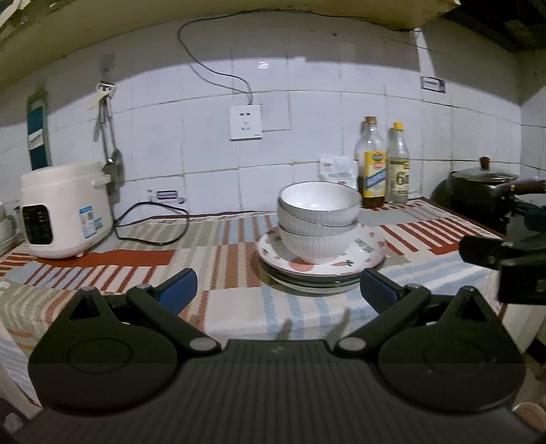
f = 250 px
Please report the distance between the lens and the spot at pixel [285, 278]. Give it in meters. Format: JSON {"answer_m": 0.333}
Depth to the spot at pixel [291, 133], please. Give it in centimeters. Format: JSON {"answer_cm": 68.2}
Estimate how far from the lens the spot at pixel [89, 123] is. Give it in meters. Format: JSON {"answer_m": 0.584}
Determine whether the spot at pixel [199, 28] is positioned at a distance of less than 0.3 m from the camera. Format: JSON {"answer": false}
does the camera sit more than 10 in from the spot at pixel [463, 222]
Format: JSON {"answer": true}
